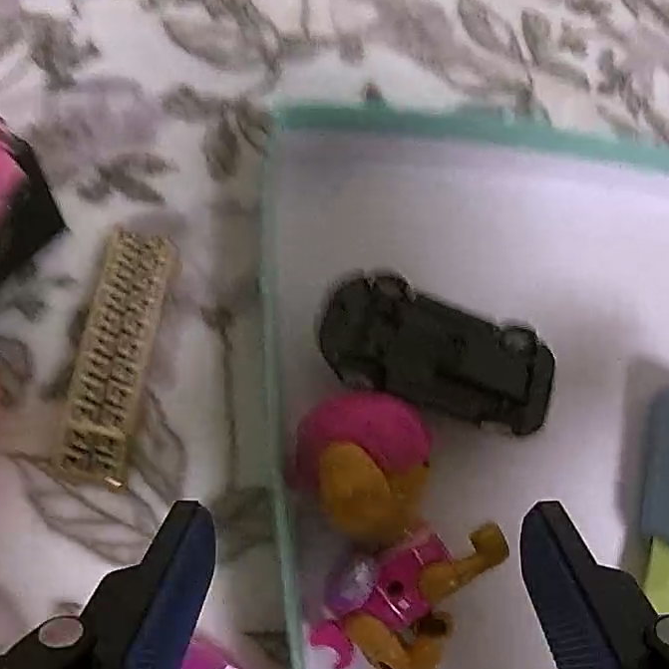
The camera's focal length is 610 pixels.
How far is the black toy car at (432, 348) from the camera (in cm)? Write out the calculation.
Real span: about 7.4 cm
Edge pixels: (322, 316), (552, 383)
Span in pixels = sqrt((552 - 322)^2 + (383 - 316)^2) = 240 px
Distance = focal length * real span / span in pixels = 610 * 7.4 / 240 = 18.8 cm
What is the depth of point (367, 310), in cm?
18.2
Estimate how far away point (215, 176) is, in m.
0.216
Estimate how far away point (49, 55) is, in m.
0.217
